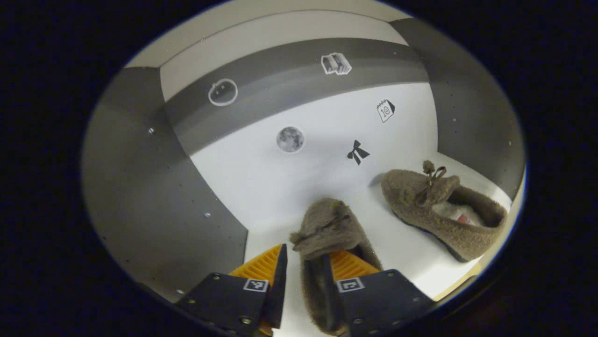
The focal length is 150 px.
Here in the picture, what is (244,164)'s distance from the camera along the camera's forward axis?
0.224 metres

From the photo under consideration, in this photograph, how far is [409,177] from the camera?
17.9cm

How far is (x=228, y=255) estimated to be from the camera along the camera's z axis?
17.2 centimetres

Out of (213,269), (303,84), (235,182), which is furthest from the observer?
(235,182)

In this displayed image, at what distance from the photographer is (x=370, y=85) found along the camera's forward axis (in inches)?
7.13

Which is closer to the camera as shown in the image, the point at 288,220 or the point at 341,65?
the point at 341,65

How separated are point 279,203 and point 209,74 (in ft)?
0.911

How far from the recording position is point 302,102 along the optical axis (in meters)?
0.190

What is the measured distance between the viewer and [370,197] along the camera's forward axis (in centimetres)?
25.2

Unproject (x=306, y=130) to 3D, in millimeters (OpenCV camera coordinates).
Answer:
(10, -66, 210)

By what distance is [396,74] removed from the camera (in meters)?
0.168

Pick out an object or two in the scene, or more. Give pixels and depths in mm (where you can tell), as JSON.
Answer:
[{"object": "fuzzy brown slipper", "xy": [327, 234]}, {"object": "white cabinet shelf", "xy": [262, 186], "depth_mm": 246}]

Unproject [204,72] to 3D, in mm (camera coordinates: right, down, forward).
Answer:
(-146, -170, 144)

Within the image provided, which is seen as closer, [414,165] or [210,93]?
[210,93]

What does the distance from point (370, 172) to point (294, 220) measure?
178mm

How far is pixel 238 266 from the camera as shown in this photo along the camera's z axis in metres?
0.175

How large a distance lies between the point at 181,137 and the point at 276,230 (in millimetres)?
254

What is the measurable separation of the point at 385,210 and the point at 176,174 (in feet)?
1.046
